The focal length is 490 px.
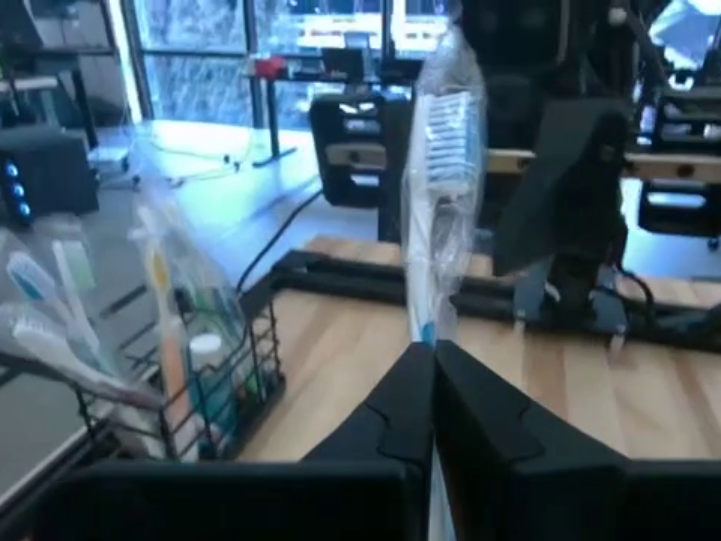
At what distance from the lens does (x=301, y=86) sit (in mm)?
4545

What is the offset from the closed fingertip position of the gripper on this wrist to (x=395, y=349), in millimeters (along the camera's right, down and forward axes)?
(22, 65, 414)

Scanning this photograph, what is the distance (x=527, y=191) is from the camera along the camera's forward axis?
0.164 m

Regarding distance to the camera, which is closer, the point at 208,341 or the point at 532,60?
the point at 532,60

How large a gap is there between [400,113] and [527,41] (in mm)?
62

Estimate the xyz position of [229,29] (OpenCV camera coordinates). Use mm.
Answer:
(-1227, -2266, 4650)

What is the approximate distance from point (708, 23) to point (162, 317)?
427.4 cm

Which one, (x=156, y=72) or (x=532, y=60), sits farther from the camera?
(x=156, y=72)

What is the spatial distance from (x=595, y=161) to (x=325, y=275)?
0.495 meters

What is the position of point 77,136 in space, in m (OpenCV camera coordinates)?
(-1.891, -0.901, 3.366)

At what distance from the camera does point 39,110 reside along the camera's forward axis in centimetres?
349.7

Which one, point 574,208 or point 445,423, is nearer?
point 445,423

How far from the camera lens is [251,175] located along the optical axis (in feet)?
13.791

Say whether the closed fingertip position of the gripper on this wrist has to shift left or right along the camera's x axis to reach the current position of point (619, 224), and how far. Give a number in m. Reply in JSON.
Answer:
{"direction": "right", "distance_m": 0.090}

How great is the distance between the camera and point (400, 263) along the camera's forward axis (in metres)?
0.692

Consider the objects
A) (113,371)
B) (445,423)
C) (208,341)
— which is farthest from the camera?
(208,341)

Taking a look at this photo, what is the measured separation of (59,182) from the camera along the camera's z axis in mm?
3223

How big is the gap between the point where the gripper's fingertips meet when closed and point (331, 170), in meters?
0.156

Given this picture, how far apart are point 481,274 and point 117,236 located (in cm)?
297.8

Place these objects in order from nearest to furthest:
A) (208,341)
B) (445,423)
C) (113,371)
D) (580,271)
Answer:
(445,423) < (113,371) < (208,341) < (580,271)

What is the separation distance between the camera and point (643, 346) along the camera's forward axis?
1.692 ft

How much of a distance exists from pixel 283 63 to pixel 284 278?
4183mm

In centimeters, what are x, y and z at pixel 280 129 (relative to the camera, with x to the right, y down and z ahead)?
(-76.7, -135.6, 476.4)

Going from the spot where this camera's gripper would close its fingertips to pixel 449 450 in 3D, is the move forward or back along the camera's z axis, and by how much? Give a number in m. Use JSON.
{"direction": "back", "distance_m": 0.023}

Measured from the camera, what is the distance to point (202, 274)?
376mm

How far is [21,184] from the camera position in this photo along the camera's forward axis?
9.916 ft

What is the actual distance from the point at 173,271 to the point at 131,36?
557.3 centimetres
